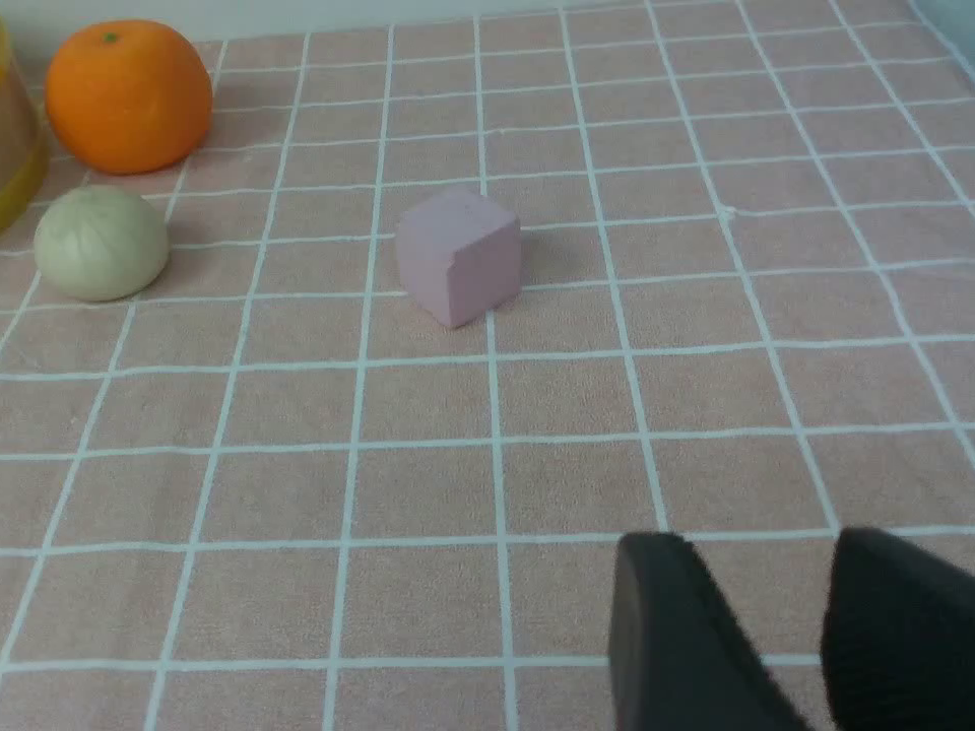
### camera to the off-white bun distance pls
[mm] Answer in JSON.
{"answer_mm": 369}

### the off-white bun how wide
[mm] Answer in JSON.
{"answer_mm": 53}

